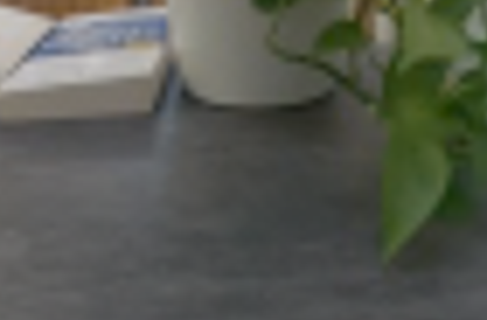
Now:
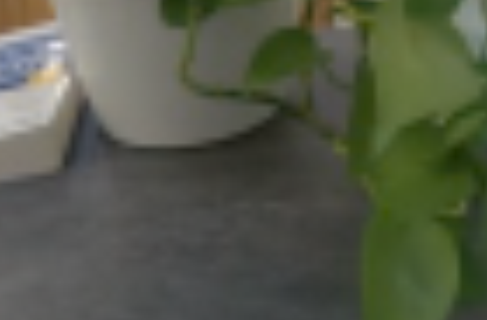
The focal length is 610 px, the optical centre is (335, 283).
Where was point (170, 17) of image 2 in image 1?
[260, 3]
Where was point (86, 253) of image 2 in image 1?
[174, 166]
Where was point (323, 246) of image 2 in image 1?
[354, 178]
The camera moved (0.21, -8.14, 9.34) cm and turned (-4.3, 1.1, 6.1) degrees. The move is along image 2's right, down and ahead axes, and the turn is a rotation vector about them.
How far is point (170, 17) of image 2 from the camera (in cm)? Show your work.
Same point in image 1: (260, 3)
Lens distortion: too large to triangulate
Depth ~ 27.8 cm
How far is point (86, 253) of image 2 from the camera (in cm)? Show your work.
Same point in image 1: (174, 166)
Lens distortion: too large to triangulate
Depth ~ 29.4 cm
